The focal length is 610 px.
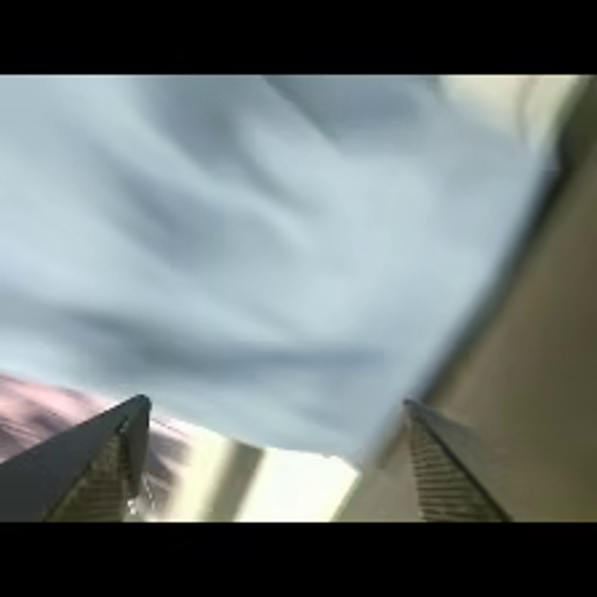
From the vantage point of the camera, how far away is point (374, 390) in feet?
1.080

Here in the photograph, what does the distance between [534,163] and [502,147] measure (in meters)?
0.016

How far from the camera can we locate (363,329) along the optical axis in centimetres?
30.6

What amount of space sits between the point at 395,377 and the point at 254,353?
0.253 feet

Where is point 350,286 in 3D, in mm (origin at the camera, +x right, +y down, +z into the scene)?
(43, -22, 291)

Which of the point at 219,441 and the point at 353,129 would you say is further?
the point at 219,441

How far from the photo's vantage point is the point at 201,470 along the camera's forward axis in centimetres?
37.4

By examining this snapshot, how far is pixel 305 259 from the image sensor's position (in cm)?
28.0

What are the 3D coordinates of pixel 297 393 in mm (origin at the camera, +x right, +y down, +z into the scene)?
(20, 33, 329)

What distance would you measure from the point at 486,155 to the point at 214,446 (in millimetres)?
215

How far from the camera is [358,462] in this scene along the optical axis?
357 mm

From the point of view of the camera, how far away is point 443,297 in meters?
0.295

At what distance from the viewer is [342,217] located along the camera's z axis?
0.269 m

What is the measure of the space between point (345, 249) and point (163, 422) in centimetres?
15.1

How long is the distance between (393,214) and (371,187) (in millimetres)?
17

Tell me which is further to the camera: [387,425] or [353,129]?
[387,425]

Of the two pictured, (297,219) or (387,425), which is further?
(387,425)

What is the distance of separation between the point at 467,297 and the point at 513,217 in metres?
0.043

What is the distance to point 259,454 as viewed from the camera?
36.2cm

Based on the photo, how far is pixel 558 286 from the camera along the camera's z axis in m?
0.285

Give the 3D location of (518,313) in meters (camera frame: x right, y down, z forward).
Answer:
(0.125, -0.009, 0.295)
